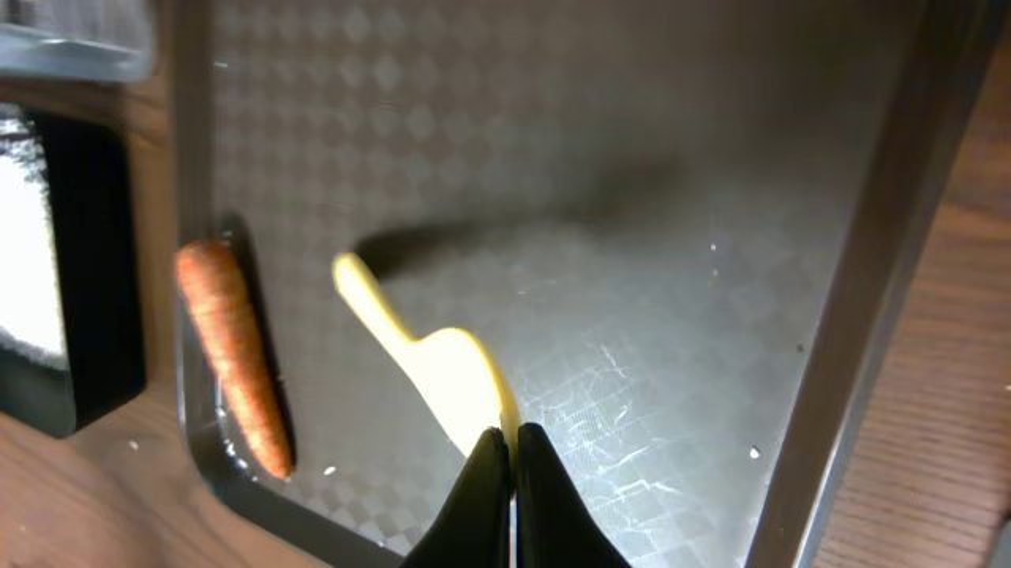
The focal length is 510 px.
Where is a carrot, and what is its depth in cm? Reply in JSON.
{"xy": [212, 284], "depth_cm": 23.7}
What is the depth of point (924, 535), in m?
0.164
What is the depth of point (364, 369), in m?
0.241
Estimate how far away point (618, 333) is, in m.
0.189
